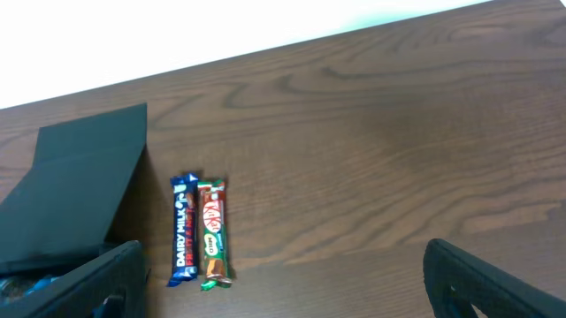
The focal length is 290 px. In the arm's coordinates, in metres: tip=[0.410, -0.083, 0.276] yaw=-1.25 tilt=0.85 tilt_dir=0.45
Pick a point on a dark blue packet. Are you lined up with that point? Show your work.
Dark blue packet: pixel (183, 182)
Spot straight below the gripper: (314, 278)
Offset right in the picture ≈ -0.179 m
Offset up in the picture ≈ 0.125 m
Picture right, in the arm's axes = (cos(yaw), sin(yaw)) = (cos(-1.25), sin(-1.25)) = (0.315, -0.949)
Picture up, in the arm's axes = (-sin(yaw), cos(yaw)) = (0.949, 0.315)
Move = offset right * picture right + offset up * picture up = -0.179 * (0.315, -0.949) + 0.125 * (0.949, 0.315) = (0.062, 0.209) m
New position = tip + move = (0.410, -0.083) + (0.062, 0.209) = (0.472, 0.126) m
Distance to move = sqrt(0.062^2 + 0.209^2) = 0.218 m
Lined up (within 0.02 m)? 0.218 >= 0.02, so no
